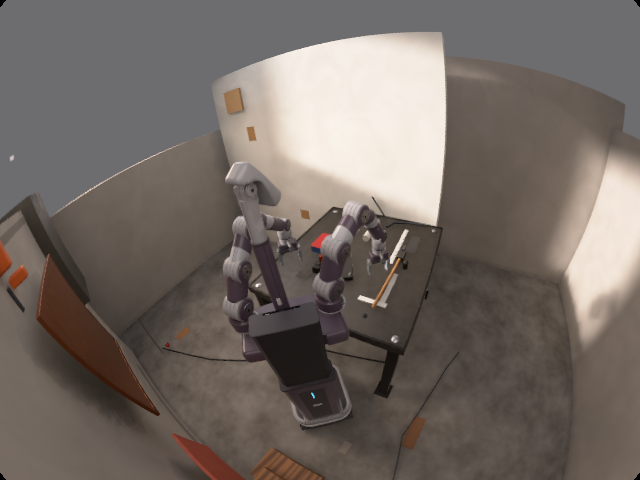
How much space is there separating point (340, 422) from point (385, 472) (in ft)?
1.73

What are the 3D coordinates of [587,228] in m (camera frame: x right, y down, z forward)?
(2.928, -0.126, 1.407)

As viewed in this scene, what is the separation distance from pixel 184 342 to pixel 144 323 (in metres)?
0.81

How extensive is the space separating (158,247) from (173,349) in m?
1.31

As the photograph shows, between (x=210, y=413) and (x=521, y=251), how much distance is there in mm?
3590

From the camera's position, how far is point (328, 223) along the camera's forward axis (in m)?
2.16

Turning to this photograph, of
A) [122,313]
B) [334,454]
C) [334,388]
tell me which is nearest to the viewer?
[334,388]

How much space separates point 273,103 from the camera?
216.8 cm

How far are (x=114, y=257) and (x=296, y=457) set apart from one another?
274.0 centimetres

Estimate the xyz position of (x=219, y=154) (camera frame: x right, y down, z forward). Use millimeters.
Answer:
(-1446, -1230, 3073)

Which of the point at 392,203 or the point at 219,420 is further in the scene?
the point at 392,203

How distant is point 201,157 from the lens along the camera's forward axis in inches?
111.60

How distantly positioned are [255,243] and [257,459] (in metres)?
1.70

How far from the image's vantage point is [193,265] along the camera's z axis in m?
3.10

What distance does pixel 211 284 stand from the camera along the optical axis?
2842 mm

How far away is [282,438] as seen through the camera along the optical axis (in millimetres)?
1315

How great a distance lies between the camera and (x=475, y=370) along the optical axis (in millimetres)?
1500

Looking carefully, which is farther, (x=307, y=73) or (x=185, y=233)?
(x=185, y=233)

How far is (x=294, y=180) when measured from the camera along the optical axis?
2618 millimetres

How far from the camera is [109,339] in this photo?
40.14 inches

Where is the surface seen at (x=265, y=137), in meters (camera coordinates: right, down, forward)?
(-0.617, -1.160, 2.480)

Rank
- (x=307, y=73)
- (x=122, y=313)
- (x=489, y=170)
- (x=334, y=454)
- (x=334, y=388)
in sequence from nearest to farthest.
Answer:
(x=334, y=388), (x=334, y=454), (x=307, y=73), (x=489, y=170), (x=122, y=313)

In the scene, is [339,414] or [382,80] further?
[382,80]
